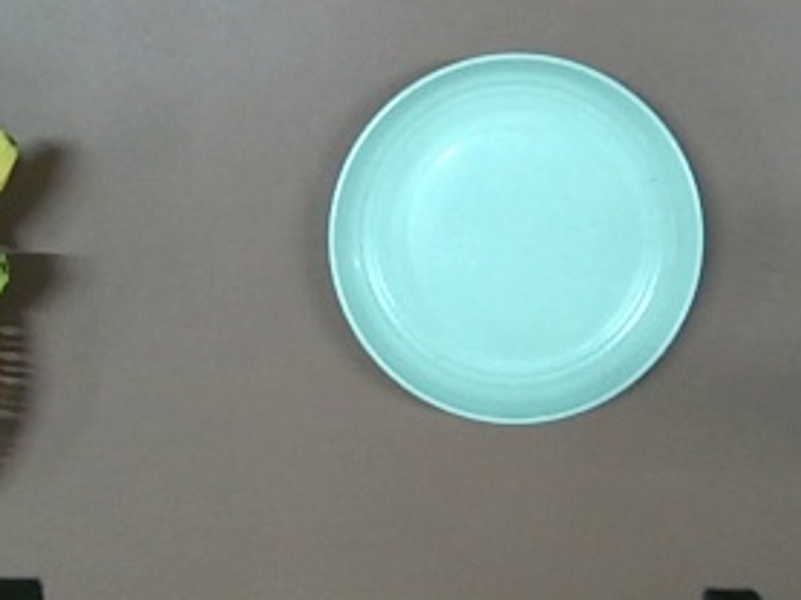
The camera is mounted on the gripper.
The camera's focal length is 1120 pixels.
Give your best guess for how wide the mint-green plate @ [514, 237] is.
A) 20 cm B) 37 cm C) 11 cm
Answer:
A) 20 cm
